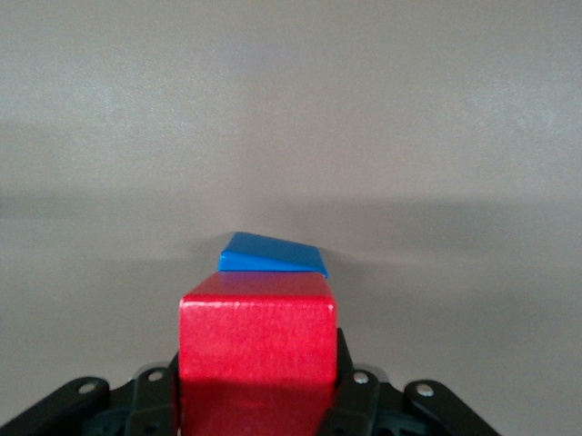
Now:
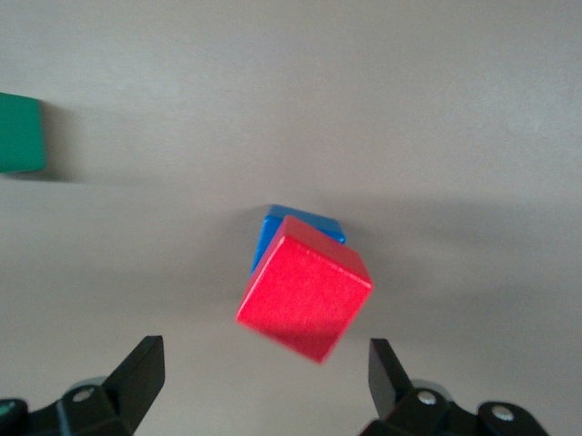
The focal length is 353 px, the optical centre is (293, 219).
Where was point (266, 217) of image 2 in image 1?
[223, 252]
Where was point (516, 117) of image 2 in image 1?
[524, 112]
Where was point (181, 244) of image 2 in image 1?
[126, 286]
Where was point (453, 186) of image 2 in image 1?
[455, 199]
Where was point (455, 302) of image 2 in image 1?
[464, 338]
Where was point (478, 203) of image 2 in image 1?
[486, 217]
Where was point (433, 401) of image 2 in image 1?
on the gripper
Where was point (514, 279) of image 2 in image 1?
[533, 306]
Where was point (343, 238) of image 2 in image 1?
[324, 273]
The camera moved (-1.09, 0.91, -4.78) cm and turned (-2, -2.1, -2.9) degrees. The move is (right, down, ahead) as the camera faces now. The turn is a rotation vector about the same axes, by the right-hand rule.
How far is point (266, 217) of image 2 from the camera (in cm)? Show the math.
Match in image 1: (223, 252)
Lens distortion: small
Corrected for the turn = (223, 252) rotated by (2, 2.1, 2.9) degrees = (235, 236)
Disparity in x = 235 − 266 = -31 px
Pixels from centre = 235 − 293 = -58 px
Depth = (focal length × move right − pixels from centre × move ahead) / disparity = (353 × (-1.09) − (-58) × (-4.78)) / (-31) = (-384.77 − 277.24) / (-31) = -662.01 / (-31) = 21.4 cm
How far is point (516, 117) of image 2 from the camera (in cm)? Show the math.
Match in image 1: (524, 112)
Lens distortion: small
Corrected for the turn = (524, 112) rotated by (2, 2.1, 2.9) degrees = (551, 108)
Disparity in x = 551 − 516 = 35 px
Pixels from centre = 551 − 293 = 258 px
Depth = (focal length × move right − pixels from centre × move ahead) / disparity = (353 × (-1.09) − 258 × (-4.78)) / 35 = (-384.77 − (-1233.24)) / 35 = 848.47 / 35 = 24.2 cm
